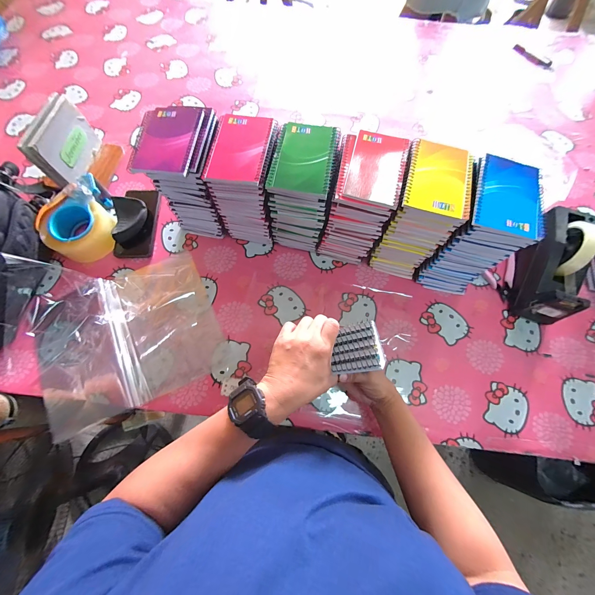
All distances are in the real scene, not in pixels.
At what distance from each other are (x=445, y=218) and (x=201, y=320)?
0.448 m

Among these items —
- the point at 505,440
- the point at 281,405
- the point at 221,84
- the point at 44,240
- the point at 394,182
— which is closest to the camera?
the point at 281,405

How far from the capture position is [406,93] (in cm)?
72.7

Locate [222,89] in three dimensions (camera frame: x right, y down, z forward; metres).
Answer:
(-0.204, -0.570, 0.715)

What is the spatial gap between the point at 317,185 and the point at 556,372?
1.815 ft

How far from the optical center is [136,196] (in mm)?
583

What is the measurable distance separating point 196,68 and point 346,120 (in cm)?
45.6

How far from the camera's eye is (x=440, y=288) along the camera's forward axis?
0.528 metres

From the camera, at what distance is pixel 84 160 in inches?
23.18

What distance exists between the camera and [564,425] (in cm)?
45.6

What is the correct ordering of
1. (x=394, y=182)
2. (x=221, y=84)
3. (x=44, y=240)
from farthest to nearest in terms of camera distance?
(x=221, y=84), (x=44, y=240), (x=394, y=182)

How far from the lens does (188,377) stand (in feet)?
1.558

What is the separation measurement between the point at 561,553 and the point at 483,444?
1.285 m

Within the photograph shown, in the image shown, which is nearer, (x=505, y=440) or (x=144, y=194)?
(x=505, y=440)

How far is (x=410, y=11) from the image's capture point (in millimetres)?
1387

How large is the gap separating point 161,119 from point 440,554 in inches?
24.80

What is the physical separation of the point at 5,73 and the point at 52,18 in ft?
0.867

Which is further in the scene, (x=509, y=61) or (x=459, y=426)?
(x=509, y=61)

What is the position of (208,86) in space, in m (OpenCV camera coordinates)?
(-0.244, -0.576, 0.714)

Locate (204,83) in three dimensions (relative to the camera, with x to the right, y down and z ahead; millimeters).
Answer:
(-256, -588, 719)

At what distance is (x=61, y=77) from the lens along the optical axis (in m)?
0.723

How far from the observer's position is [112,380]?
0.467m

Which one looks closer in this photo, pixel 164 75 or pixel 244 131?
pixel 244 131
